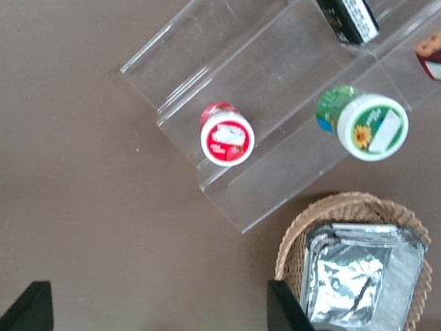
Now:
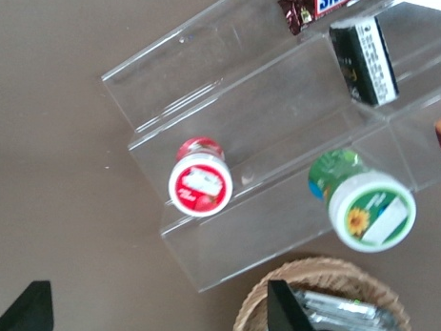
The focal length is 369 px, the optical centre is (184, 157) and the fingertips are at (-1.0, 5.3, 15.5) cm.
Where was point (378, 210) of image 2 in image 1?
[377, 123]
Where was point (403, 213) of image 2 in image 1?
[397, 122]
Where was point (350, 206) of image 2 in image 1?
[354, 125]
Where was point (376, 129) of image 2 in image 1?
[368, 67]
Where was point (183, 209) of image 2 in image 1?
[217, 162]
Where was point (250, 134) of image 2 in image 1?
[258, 92]
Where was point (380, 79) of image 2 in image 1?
[361, 20]
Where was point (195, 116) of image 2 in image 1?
[210, 86]
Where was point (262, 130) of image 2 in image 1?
[268, 86]
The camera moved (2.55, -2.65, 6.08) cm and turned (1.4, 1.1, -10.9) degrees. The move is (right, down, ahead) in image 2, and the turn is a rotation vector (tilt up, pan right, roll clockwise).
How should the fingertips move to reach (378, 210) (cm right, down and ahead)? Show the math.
Match in image 1: (377, 123)
Lens distortion: small
With the camera's turn undone = (377, 123) rotated by (-1.4, -1.1, 10.9) degrees = (370, 168)
Shift in y = 168 − 210 = -42 px
Pixels from centre = 168 − 157 = 11 px
Depth = (focal length × move down − pixels from centre × move ahead) ÷ shift = (369 × (-2.65) − 11 × 6.08) ÷ (-42) = (-977.85 − 66.88) ÷ (-42) = -1044.73 ÷ (-42) = 24.9 cm
Right of the camera ≈ 13.3 cm
Down from the camera ≈ 3.6 cm
From the fingertips = (right, down, depth) − fingertips = (13.3, 3.6, 24.9) − (-1.0, 5.3, 15.5) = (14.3, -1.7, 9.4) cm
Between the fingers? no
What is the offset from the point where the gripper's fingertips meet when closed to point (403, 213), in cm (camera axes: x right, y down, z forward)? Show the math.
Match in image 1: (397, 122)
Lens distortion: small
With the camera's turn undone = (397, 122) rotated by (-1.4, -1.1, 10.9) degrees = (389, 171)
Shift in y = 171 − 213 = -42 px
Pixels from centre = 171 − 157 = 14 px
Depth = (focal length × move down − pixels from centre × move ahead) ÷ shift = (369 × (-2.65) − 14 × 6.08) ÷ (-42) = (-977.85 − 85.12) ÷ (-42) = -1062.97 ÷ (-42) = 25.3 cm
Right of the camera ≈ 15.2 cm
Down from the camera ≈ 3.9 cm
From the fingertips = (right, down, depth) − fingertips = (15.2, 3.9, 25.3) − (-1.0, 5.3, 15.5) = (16.2, -1.4, 9.8) cm
Between the fingers? no
